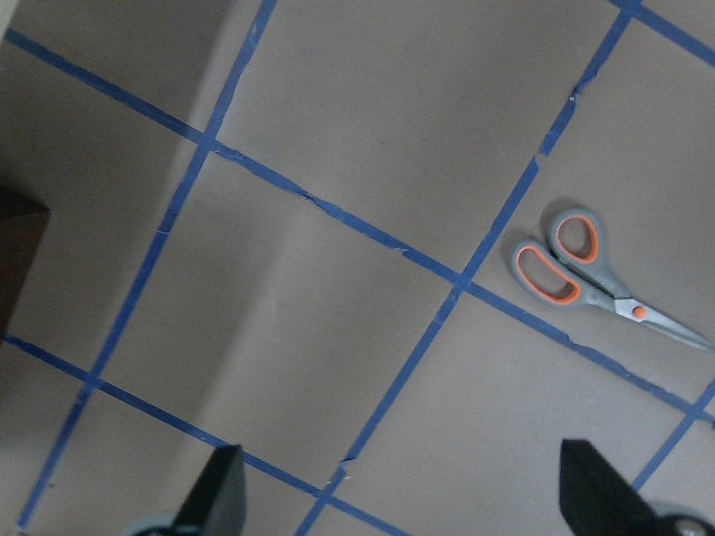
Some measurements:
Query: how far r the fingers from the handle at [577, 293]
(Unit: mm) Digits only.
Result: 282
